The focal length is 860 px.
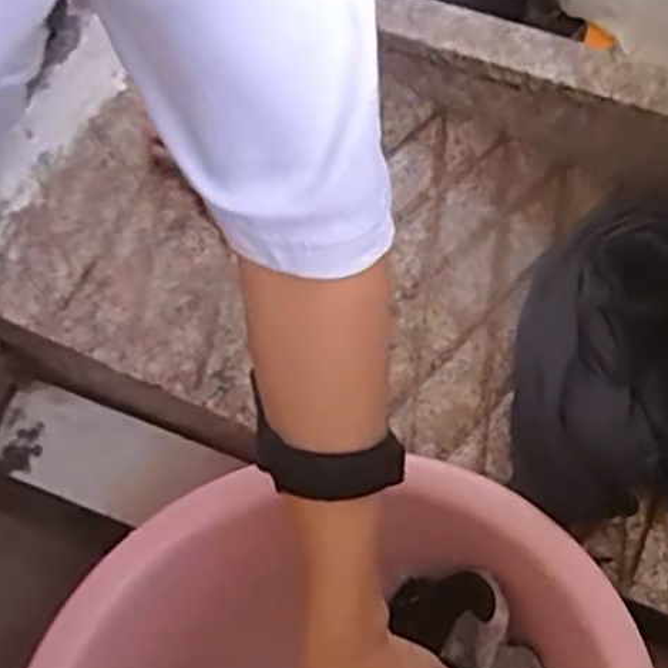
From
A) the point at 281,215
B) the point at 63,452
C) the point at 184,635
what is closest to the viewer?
the point at 281,215

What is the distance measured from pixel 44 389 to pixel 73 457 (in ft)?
0.193

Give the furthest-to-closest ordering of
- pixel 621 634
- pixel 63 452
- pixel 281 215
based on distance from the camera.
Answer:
pixel 63 452 → pixel 621 634 → pixel 281 215

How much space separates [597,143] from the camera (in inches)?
23.75

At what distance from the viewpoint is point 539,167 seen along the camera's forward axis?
2.073 feet

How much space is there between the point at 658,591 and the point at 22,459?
1.529 feet

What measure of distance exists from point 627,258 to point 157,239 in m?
0.306

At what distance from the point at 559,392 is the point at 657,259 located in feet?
0.379

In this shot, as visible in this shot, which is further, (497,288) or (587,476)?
(497,288)

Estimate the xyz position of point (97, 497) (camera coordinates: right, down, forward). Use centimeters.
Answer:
(-16.6, 12.2, 66.2)

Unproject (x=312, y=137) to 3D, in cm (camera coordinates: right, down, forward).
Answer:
(-0.5, -7.1, 33.7)

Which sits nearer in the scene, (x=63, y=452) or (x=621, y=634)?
(x=621, y=634)

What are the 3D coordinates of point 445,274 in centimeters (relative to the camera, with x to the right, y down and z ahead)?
(7.8, -4.0, 59.6)

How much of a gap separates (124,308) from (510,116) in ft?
0.968

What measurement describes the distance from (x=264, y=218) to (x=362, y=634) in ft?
0.704

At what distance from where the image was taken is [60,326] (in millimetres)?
581

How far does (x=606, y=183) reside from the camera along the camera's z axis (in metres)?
0.616

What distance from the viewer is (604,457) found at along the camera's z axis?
46.5 cm

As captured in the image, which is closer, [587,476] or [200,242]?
[587,476]

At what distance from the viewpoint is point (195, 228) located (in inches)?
23.99

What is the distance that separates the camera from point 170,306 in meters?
0.588

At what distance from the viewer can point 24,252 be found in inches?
23.61

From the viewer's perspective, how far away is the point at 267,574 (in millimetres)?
592
